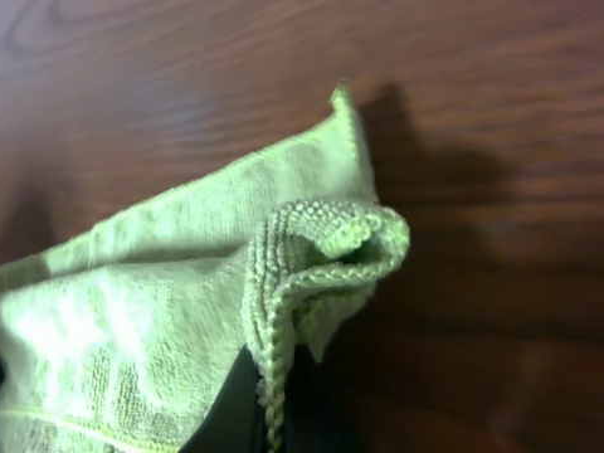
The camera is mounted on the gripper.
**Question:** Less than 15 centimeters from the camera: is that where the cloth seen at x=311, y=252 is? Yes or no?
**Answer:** yes

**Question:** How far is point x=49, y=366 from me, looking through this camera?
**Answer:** Maybe 17.1 centimeters.

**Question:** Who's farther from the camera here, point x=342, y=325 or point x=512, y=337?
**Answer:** Point x=342, y=325 sits farther back.

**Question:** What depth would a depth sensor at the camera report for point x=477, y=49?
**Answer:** Estimated at 11.4 centimeters.

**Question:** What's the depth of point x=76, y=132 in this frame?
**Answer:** 22.8 centimeters from the camera.

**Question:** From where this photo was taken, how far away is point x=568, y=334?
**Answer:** That's 9.1 centimeters.

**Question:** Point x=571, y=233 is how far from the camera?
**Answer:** 9.4 centimeters, roughly.

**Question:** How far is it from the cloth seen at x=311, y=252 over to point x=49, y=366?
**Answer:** They're about 14.4 centimeters apart.

